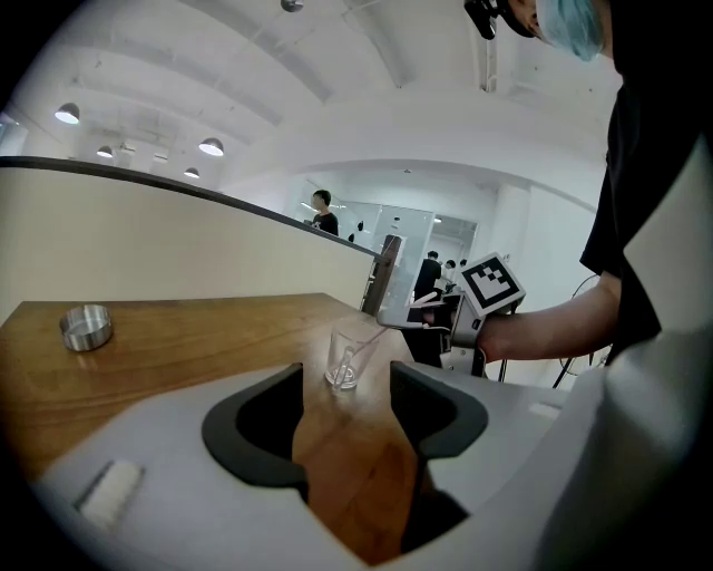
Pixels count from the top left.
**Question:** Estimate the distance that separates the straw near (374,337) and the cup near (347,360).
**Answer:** I'd say 0.06 meters.

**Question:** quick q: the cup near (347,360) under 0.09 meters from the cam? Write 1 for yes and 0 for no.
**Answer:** 0

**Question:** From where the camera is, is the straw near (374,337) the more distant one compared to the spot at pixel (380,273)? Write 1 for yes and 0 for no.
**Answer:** 0

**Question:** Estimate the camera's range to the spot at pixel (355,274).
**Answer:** Roughly 1.05 meters.

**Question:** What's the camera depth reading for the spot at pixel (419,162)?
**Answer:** 1.52 meters, roughly.

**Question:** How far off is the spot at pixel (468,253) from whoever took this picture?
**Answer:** About 3.04 meters from the camera.

